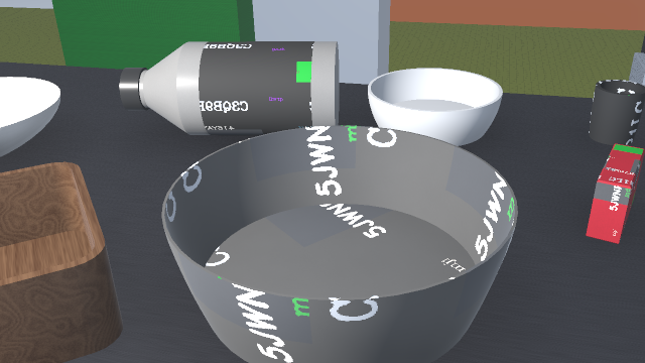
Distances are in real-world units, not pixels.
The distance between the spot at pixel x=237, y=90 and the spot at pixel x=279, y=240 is 13 centimeters.
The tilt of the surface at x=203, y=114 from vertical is 13°.
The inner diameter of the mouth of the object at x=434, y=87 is 9 centimeters.
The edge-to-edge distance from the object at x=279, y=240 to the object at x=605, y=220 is 6 centimeters.
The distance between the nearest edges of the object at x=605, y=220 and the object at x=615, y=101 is 7 centimeters.
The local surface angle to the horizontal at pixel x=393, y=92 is 73°.
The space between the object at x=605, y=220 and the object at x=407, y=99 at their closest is 9 centimeters.
